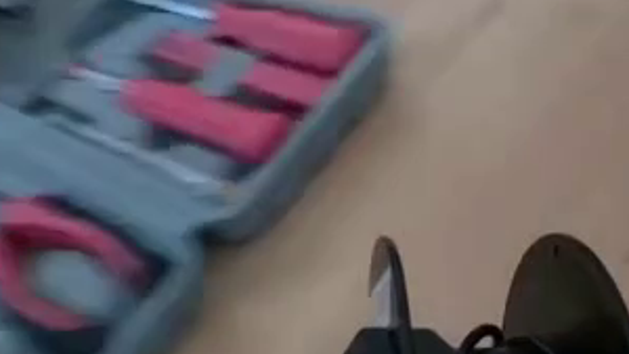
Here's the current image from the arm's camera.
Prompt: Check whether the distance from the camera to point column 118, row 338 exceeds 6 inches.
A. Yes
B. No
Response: A. Yes

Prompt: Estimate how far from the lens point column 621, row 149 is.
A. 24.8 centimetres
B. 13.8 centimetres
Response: A. 24.8 centimetres

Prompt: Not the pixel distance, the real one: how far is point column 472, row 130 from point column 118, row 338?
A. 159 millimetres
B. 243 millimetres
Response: A. 159 millimetres

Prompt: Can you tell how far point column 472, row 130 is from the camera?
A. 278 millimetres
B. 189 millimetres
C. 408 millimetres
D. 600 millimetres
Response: A. 278 millimetres

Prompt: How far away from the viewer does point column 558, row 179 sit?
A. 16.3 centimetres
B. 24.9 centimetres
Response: B. 24.9 centimetres

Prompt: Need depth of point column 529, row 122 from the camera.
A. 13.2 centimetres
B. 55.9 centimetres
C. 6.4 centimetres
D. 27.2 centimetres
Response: D. 27.2 centimetres

